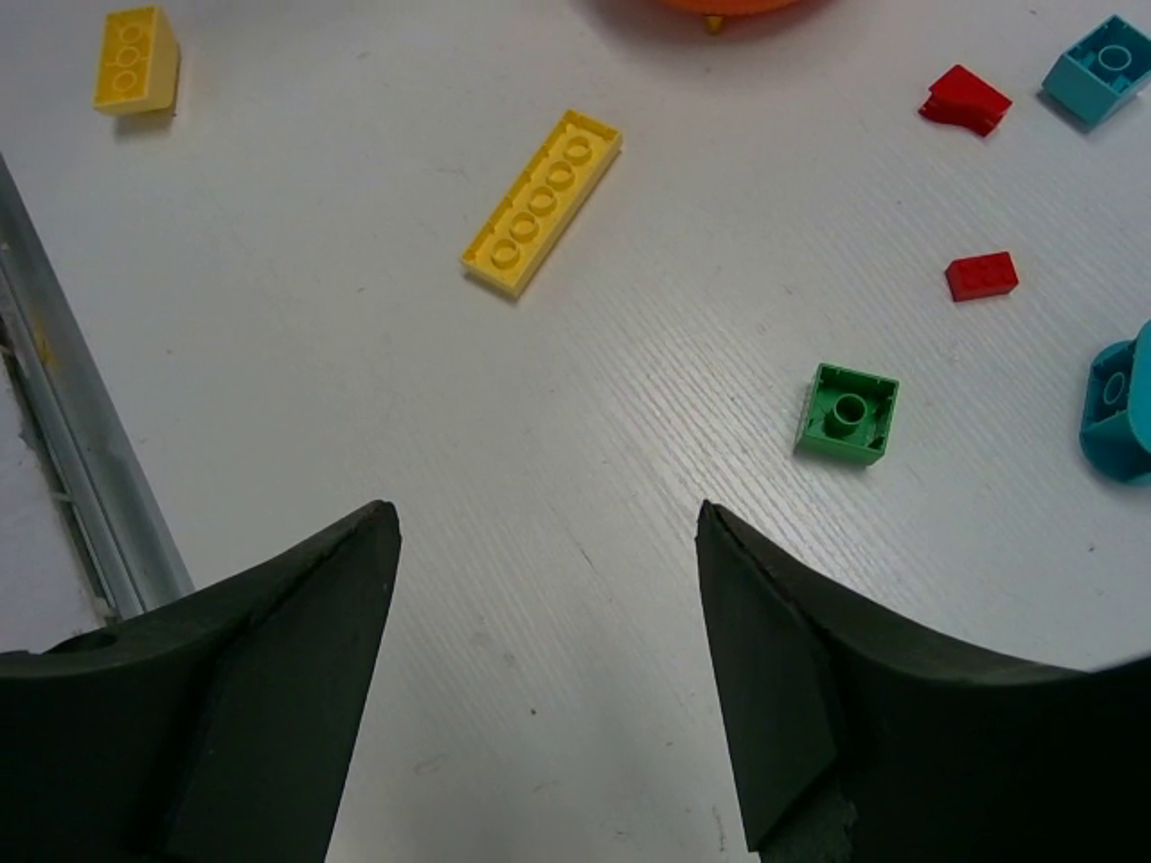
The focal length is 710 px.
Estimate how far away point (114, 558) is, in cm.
33.2
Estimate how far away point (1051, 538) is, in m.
0.277
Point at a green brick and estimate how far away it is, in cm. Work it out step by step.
Location: (849, 412)
Opposite edges: (838, 457), (859, 372)
Apparent size = sqrt((859 - 838)**2 + (457 - 372)**2) = 88 px
Real size ~ 3.5 cm
Depth = focal length * real size / apparent size = 710 * 3.5 / 88 = 28.2 cm
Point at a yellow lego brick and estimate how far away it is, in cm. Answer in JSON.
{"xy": [529, 220], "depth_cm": 33.8}
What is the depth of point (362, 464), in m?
0.322
